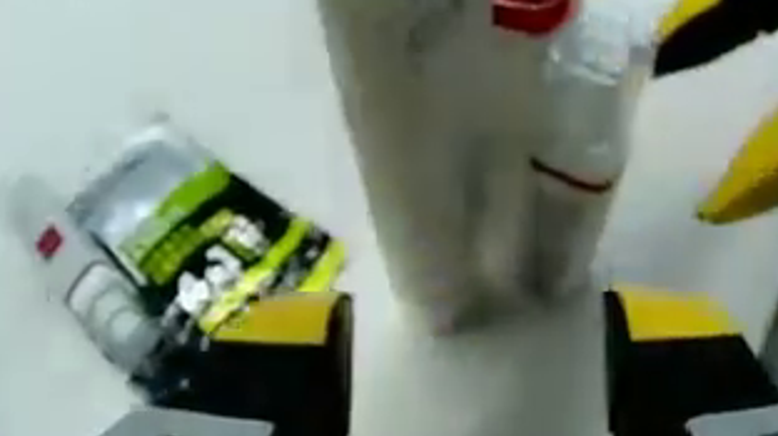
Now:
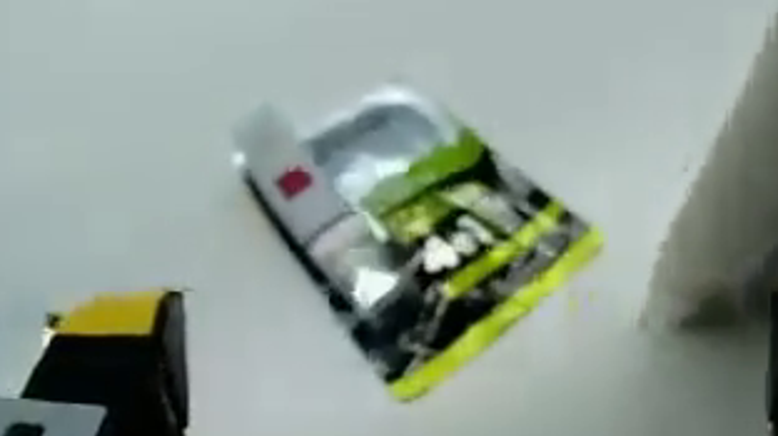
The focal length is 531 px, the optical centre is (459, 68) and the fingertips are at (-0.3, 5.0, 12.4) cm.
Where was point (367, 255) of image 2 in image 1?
[120, 303]
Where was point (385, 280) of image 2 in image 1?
[141, 325]
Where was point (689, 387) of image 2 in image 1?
[462, 393]
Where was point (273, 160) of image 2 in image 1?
[33, 225]
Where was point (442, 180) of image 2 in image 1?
[191, 214]
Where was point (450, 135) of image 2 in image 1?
[197, 167]
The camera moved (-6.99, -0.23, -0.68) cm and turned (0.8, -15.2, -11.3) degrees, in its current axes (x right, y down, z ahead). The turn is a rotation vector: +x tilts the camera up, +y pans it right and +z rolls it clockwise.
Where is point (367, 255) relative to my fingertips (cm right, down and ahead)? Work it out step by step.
Same point in image 1: (120, 303)
Lens distortion: too large to triangulate
Depth ≈ 20.3 cm
Right of the camera ≈ -3.7 cm
Down from the camera ≈ 7.5 cm
From the fingertips = (right, down, depth) - fingertips = (-3.7, 7.5, 20.3) - (-0.3, 5.0, 12.4) = (-3.4, 2.5, 7.9) cm
Is that point where the fingertips would close? no
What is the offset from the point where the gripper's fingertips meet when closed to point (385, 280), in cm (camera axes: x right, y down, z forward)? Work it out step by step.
Same point in image 1: (141, 325)
Lens distortion: too large to triangulate
Depth ≈ 20.4 cm
Right of the camera ≈ -3.0 cm
Down from the camera ≈ 8.7 cm
From the fingertips = (right, down, depth) - fingertips = (-3.0, 8.7, 20.4) - (-0.3, 5.0, 12.4) = (-2.7, 3.7, 8.0) cm
Is that point where the fingertips would close? no
